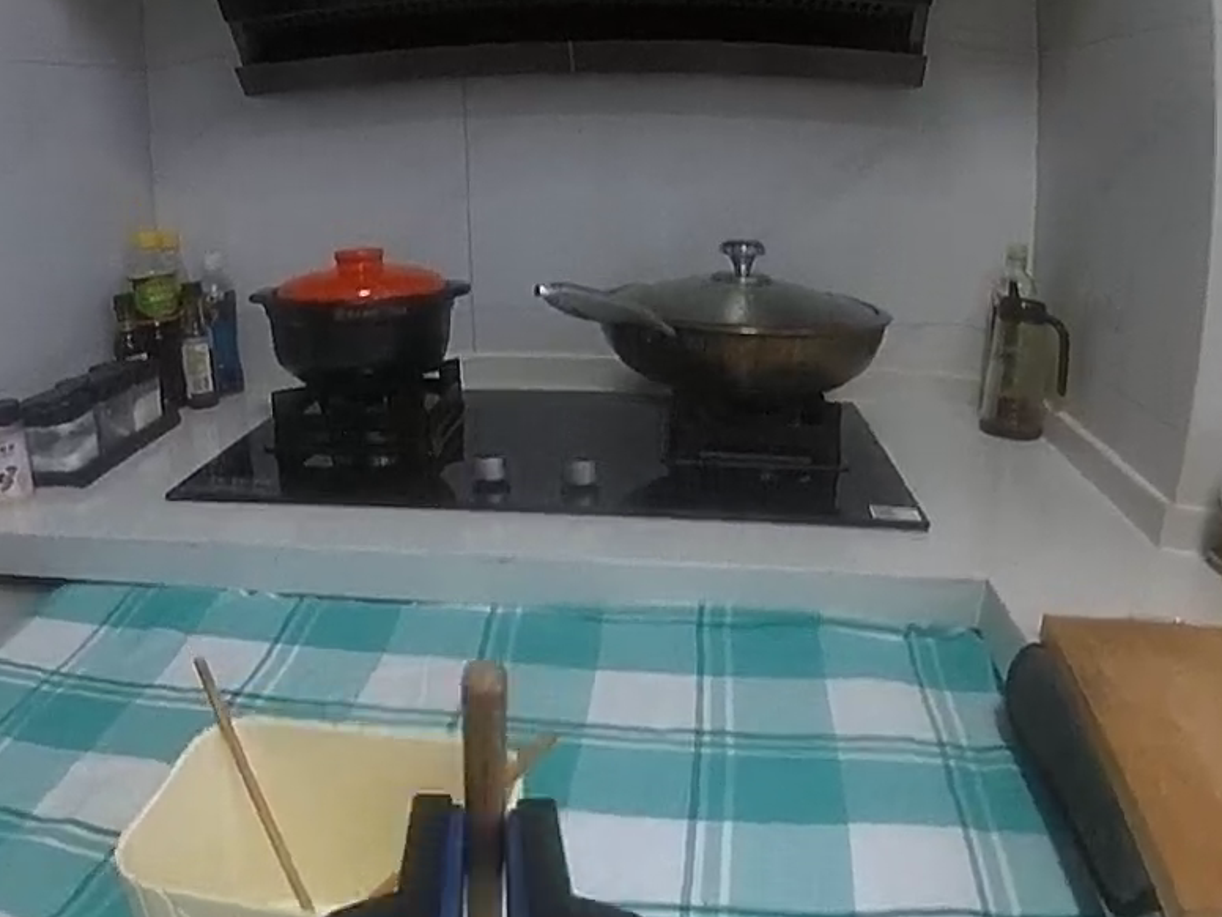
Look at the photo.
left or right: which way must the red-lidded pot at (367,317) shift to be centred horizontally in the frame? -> Right.
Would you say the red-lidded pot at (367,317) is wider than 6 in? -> Yes.
